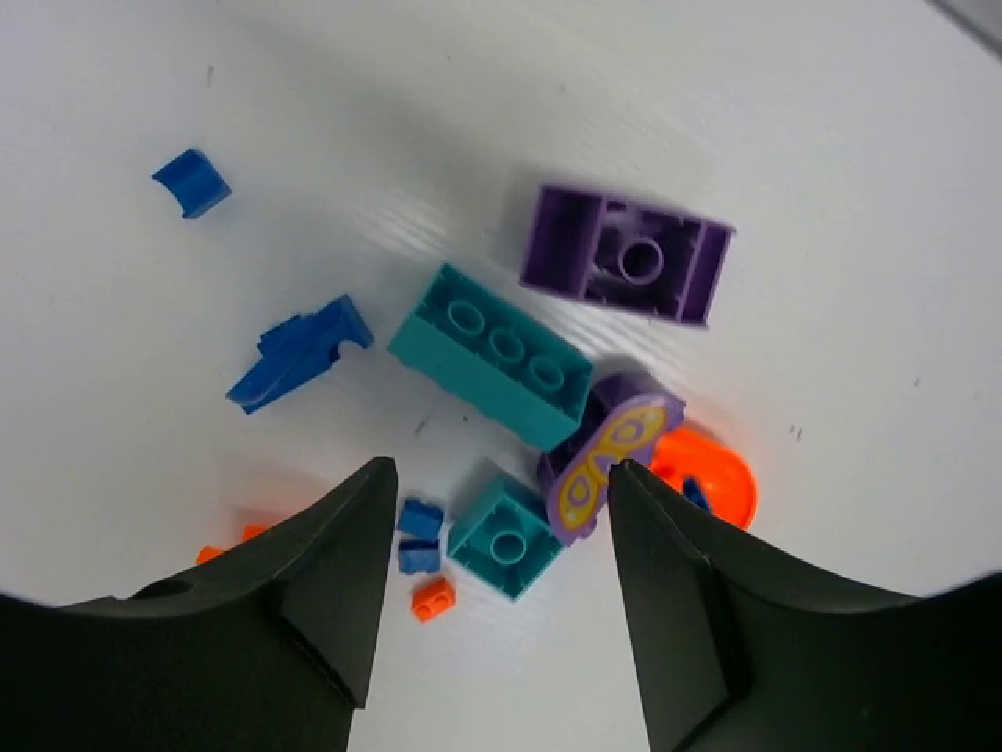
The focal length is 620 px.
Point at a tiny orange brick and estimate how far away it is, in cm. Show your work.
Location: (431, 597)
Edge pixels: (411, 611), (455, 586)
Apparent size = √((455 − 411)² + (611 − 586)²) = 51 px
True size ≈ 1.9 cm
Depth = focal length × true size ÷ apparent size = 620 × 1.9 ÷ 51 = 23.1 cm
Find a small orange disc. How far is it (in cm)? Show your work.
Location: (711, 478)
Edge pixels: (700, 489), (729, 446)
Apparent size = √((729 − 700)² + (489 − 446)²) = 52 px
True size ≈ 2.0 cm
Depth = focal length × true size ÷ apparent size = 620 × 2.0 ÷ 52 = 23.8 cm
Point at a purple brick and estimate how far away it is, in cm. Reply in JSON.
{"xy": [627, 257], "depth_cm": 18.4}
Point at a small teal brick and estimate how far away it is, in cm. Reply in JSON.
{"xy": [504, 541], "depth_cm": 22.5}
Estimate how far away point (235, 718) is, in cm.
6.2
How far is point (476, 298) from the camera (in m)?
0.208
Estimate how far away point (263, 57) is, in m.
0.193
